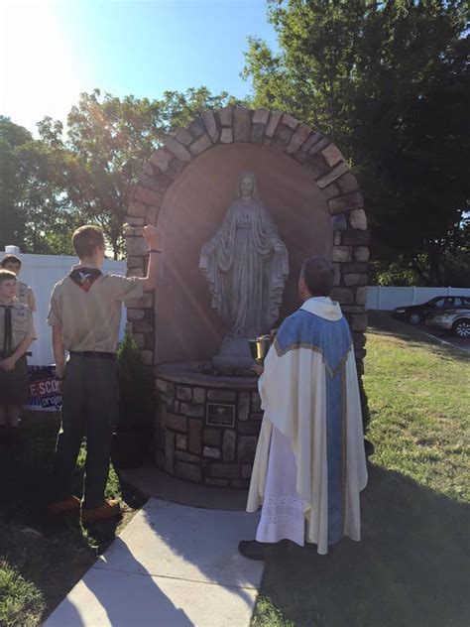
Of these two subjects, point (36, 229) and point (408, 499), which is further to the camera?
point (36, 229)

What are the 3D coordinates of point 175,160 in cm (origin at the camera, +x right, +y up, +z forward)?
(-56, 142, 469)

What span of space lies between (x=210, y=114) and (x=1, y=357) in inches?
116

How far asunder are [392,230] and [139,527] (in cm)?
1820

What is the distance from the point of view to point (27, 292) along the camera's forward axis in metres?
5.24

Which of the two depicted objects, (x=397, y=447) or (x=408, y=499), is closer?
(x=408, y=499)

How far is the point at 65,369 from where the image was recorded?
3387mm

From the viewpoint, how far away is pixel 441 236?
2412 centimetres

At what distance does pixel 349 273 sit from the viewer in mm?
4535

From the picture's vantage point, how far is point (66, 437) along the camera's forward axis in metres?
3.43

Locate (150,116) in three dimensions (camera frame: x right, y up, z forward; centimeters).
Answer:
(-347, 806, 2069)

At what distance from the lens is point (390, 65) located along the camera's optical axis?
15.5 m

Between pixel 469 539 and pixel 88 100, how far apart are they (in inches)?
879

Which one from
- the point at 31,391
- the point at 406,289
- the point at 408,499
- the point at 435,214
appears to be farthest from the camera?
the point at 406,289

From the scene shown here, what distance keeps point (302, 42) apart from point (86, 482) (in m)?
16.4

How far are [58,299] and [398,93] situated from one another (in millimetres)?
14969

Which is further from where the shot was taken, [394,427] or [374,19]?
[374,19]

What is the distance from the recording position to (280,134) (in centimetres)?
456

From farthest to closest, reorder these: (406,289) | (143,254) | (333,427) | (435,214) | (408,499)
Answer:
(406,289)
(435,214)
(143,254)
(408,499)
(333,427)

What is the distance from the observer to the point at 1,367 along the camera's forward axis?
181 inches

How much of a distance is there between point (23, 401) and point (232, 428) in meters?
2.12

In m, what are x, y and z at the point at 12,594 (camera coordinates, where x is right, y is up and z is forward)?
(-1.18, -1.48, 2.67)

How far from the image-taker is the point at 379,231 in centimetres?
1964
